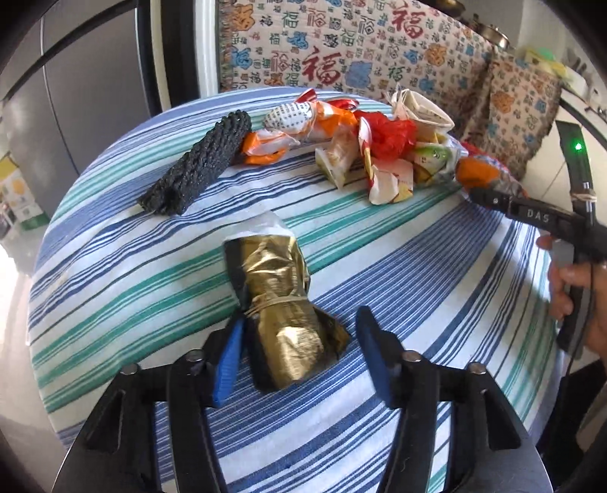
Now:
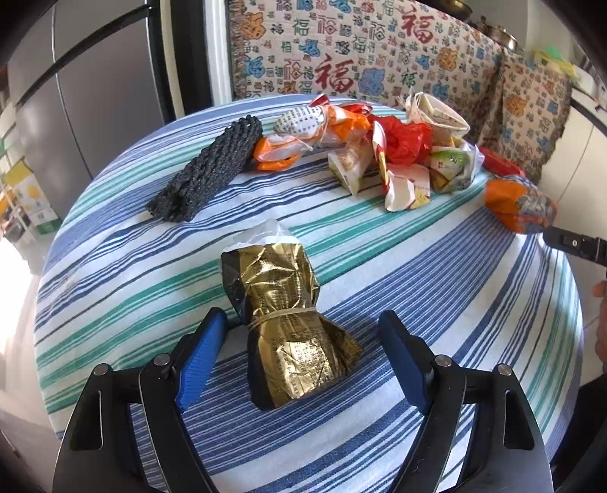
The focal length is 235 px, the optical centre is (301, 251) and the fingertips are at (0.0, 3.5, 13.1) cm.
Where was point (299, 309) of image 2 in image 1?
[295, 297]
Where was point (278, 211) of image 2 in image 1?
[267, 204]
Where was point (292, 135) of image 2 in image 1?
[280, 130]
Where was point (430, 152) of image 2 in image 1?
[414, 147]
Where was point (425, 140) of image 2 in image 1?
[410, 136]
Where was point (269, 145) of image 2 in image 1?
[258, 140]
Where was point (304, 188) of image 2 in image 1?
[291, 181]
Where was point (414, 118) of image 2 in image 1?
[399, 114]
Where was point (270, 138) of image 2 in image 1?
[259, 133]
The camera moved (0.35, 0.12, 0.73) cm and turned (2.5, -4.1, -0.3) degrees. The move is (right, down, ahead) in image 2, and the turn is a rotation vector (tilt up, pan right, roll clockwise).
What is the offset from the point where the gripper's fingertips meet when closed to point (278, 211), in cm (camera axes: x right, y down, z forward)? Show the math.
Match in image 1: (267, 204)
Lens distortion: small
Without the rotation = (267, 204) rotated by (-2.5, 4.1, 0.3) degrees = (284, 215)
Disparity in x = 284 - 278 = 6 px, too small to triangulate
Estimated depth ≈ 16.4 cm
Right of the camera = (x - centre x) · depth / focal length = (278 - 301) · 16.4 / 235 = -1.6 cm
Down from the camera = (y - centre y) · depth / focal length = (211 - 251) · 16.4 / 235 = -2.8 cm
Offset = (right, down, depth) - fingertips = (-1.6, -2.8, 16.4) - (0.0, 3.5, 13.1) = (-1.6, -6.3, 3.3) cm
Is that point where the fingertips would close? no
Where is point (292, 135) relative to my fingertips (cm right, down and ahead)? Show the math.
Match in image 1: (280, 130)
Lens distortion: too large to triangulate
Estimated depth ≈ 16.8 cm
Right of the camera ≈ -0.7 cm
Down from the camera ≈ -9.2 cm
Offset = (right, down, depth) - fingertips = (-0.7, -9.2, 16.8) - (0.0, 3.5, 13.1) = (-0.7, -12.7, 3.7) cm
Is that point where the fingertips would close? no
